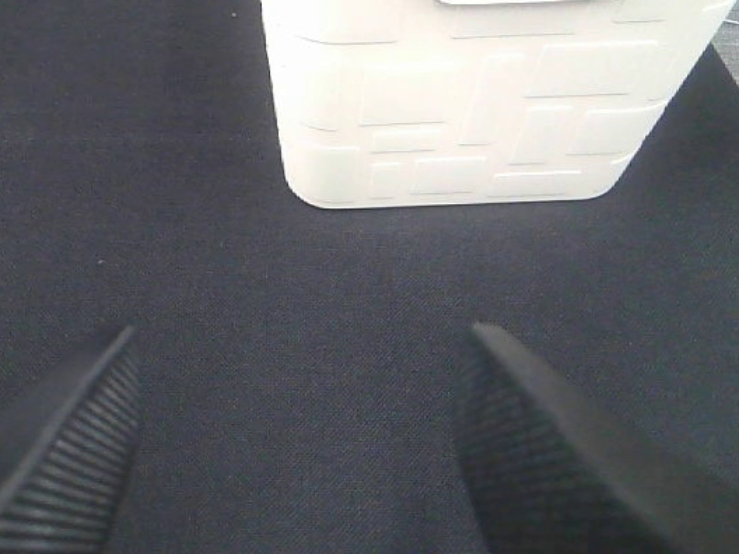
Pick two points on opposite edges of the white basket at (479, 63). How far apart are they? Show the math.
Actual size ~ 21.2 cm
Edges: (266, 46), (707, 46)
Size in pixels = 707 - 266 = 441 px
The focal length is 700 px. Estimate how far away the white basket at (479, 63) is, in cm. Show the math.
Depth = focal length * actual size / size in pixels = 700 * 21.2 / 441 = 33.7 cm
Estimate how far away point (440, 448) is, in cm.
35.6
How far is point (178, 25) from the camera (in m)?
0.557
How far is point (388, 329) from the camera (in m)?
0.399
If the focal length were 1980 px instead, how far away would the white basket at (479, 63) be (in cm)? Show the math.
Depth = focal length * actual size / size in pixels = 1980 * 21.2 / 441 = 95.2 cm
